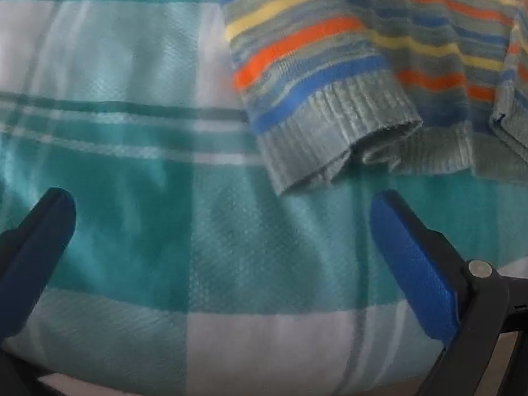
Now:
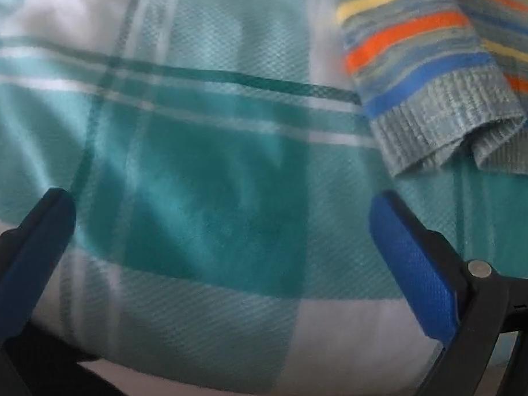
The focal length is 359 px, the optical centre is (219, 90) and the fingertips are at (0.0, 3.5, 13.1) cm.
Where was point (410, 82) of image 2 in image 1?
[293, 96]
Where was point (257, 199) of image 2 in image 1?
[140, 220]
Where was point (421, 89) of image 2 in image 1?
[303, 103]
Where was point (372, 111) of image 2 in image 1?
[258, 128]
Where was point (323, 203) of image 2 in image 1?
[205, 222]
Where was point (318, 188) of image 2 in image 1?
[201, 208]
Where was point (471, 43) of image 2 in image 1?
[360, 48]
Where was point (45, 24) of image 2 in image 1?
out of view
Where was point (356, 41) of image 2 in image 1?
[242, 59]
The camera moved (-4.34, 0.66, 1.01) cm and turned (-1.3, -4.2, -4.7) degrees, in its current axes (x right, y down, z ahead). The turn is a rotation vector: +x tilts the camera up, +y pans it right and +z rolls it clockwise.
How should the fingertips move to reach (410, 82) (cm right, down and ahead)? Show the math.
Same point in image 1: (293, 96)
Lens distortion: too large to triangulate
Depth by eye ≈ 14.7 cm
Right of the camera ≈ 8.7 cm
Down from the camera ≈ -0.4 cm
From the fingertips = (right, down, depth) - fingertips = (8.7, -0.4, 14.7) - (0.0, 3.5, 13.1) = (8.7, -3.9, 1.6) cm
Between the fingers? no
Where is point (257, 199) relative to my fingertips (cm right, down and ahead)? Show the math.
Same point in image 1: (140, 220)
Lens distortion: too large to triangulate
Depth by eye ≈ 14.3 cm
Right of the camera ≈ 1.6 cm
Down from the camera ≈ 4.5 cm
From the fingertips = (right, down, depth) - fingertips = (1.6, 4.5, 14.3) - (0.0, 3.5, 13.1) = (1.6, 1.0, 1.2) cm
Between the fingers? maybe
